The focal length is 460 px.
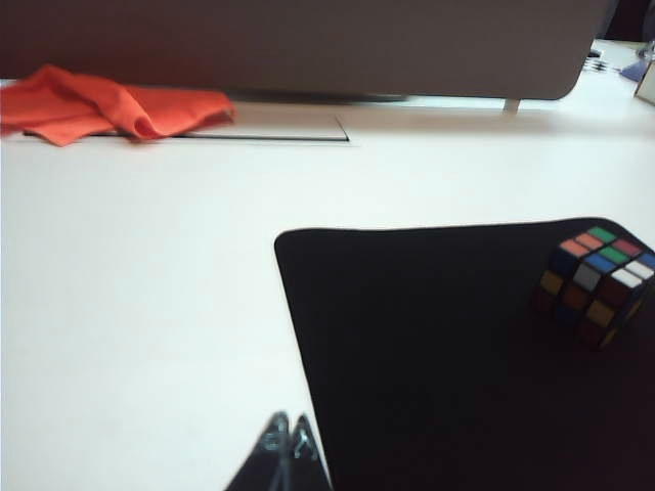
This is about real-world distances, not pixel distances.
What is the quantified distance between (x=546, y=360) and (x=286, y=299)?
0.603 ft

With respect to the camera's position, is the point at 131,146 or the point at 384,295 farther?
the point at 131,146

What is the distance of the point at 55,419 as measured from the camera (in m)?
0.245

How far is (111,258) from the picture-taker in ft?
1.170

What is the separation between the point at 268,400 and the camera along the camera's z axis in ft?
0.881

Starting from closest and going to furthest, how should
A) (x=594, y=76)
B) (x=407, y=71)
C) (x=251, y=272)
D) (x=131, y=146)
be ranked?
(x=251, y=272) → (x=131, y=146) → (x=407, y=71) → (x=594, y=76)

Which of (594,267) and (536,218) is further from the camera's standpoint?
(536,218)

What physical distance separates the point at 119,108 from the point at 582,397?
522 mm

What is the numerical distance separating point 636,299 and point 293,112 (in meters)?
0.492

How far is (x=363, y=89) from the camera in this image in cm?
69.0

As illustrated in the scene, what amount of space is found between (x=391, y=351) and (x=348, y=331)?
0.104 ft

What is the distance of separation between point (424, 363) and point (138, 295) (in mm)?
202

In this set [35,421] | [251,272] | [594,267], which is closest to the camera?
[35,421]

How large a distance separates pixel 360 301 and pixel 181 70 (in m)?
0.450

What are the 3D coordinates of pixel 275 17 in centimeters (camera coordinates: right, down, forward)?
(-7.8, -29.6, 60.3)

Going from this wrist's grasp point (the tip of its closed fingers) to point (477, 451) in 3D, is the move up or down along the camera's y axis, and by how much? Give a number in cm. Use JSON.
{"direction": "down", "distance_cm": 7.3}

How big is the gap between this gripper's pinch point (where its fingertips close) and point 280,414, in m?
0.178

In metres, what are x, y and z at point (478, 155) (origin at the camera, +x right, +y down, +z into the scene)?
(0.184, -0.118, 0.603)

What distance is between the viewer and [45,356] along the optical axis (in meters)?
0.276

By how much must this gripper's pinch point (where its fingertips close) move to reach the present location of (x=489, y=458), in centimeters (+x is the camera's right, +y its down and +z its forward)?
(9.2, 7.6, 15.6)

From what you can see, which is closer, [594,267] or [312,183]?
[594,267]

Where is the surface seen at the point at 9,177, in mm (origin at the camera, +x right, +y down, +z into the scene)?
(-304, -65, 435)

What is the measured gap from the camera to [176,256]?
36.8 centimetres

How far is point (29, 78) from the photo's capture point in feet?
1.890

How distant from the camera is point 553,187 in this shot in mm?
550

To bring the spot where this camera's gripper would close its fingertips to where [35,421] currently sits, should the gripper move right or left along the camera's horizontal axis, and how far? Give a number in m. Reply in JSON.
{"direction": "left", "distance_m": 0.147}

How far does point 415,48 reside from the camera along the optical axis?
66.7 centimetres
